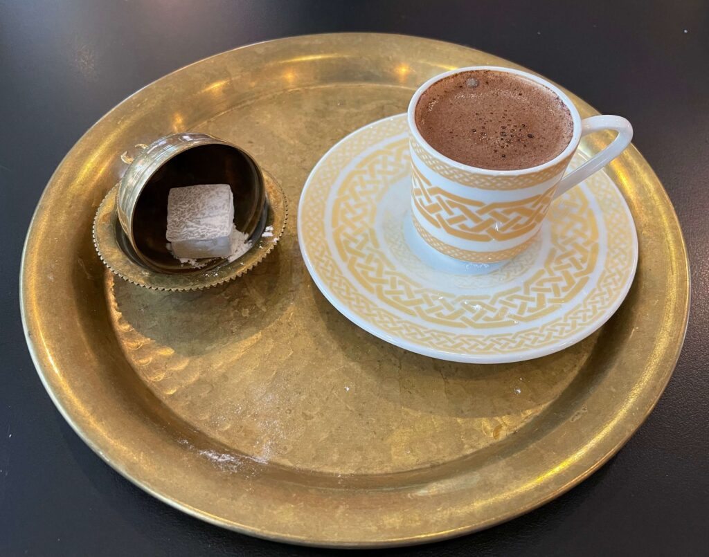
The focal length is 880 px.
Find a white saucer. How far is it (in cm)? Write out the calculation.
Position in the image: (448, 287)
Opposite edges: (298, 222), (621, 298)
Span in pixels = √((621 - 298)² + (298 - 222)²) = 332 px
Real span ≈ 11.9 cm
Distance = focal length · real span / span in pixels = 880 · 11.9 / 332 = 31.5 cm
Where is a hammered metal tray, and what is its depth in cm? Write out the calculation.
Position in the image: (299, 361)
Opposite edges: (26, 247), (642, 421)
Span in pixels = √((642 - 26)² + (421 - 247)²) = 640 px
Real span ≈ 22.2 cm
Distance = focal length · real span / span in pixels = 880 · 22.2 / 640 = 30.5 cm
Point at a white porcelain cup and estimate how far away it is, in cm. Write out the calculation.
Position in the image: (495, 196)
Opposite edges: (414, 221), (631, 129)
Span in pixels = √((631 - 414)² + (221 - 129)²) = 236 px
Real span ≈ 7.9 cm
Distance = focal length · real span / span in pixels = 880 · 7.9 / 236 = 29.5 cm
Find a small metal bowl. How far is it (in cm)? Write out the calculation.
Position in the image: (148, 211)
Opposite edges: (94, 239), (275, 183)
Span in pixels = √((275 - 94)² + (239 - 183)²) = 189 px
Real span ≈ 7.0 cm
Distance = focal length · real span / span in pixels = 880 · 7.0 / 189 = 32.6 cm
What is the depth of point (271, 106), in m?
0.39
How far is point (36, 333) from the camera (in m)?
0.30
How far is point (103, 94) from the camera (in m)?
0.42
